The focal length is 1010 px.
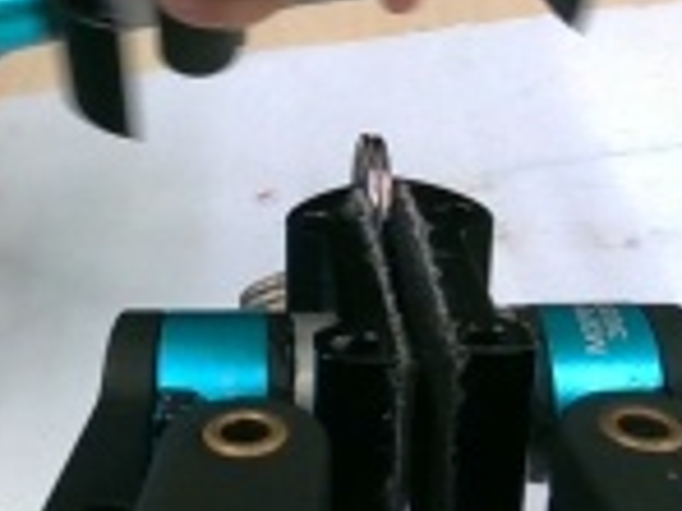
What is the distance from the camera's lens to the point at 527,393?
8.2 centimetres

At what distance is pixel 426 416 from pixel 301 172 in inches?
15.68

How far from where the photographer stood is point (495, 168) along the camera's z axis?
47.4cm

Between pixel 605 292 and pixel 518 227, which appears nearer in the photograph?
pixel 605 292

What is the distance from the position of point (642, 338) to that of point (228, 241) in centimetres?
36.8

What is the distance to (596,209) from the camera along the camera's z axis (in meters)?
0.45

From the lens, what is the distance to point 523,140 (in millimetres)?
490

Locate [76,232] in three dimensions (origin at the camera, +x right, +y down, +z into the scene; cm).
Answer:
(-12.4, -1.1, 46.0)

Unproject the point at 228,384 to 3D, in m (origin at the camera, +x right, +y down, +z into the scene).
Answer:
(-0.010, 0.011, 0.086)

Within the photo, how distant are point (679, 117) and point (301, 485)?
469 millimetres

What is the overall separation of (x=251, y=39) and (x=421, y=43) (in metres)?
0.10

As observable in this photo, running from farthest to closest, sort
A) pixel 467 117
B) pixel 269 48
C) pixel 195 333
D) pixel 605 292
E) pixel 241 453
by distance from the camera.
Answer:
pixel 269 48, pixel 467 117, pixel 605 292, pixel 195 333, pixel 241 453

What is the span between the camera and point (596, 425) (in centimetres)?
7.3

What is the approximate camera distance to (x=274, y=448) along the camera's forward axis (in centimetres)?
7.0

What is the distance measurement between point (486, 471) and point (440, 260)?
21mm

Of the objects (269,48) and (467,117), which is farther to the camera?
(269,48)

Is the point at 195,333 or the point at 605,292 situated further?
the point at 605,292

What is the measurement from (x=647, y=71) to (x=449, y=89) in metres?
0.10

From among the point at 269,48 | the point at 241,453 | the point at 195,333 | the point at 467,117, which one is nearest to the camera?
the point at 241,453

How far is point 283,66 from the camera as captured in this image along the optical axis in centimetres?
55.4

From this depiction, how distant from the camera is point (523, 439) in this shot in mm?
84

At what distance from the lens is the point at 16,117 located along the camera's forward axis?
0.54m

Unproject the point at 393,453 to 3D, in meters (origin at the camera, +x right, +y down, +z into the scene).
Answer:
(0.004, 0.017, 0.085)
